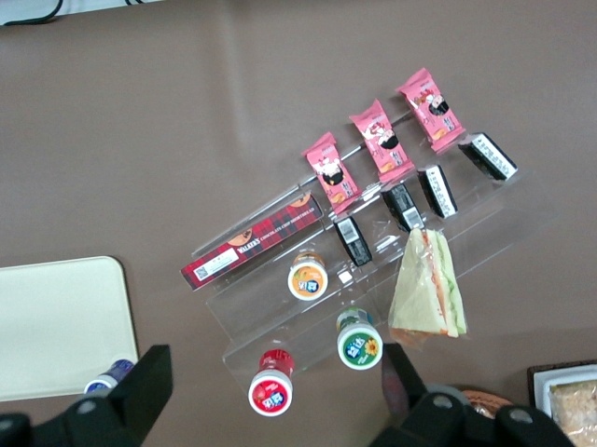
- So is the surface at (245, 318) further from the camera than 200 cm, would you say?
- no
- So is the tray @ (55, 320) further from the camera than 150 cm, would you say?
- no
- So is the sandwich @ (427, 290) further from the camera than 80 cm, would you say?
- no
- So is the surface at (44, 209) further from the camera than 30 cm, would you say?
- yes
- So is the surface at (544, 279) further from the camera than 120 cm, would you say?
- no
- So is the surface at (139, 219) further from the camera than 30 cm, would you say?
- yes
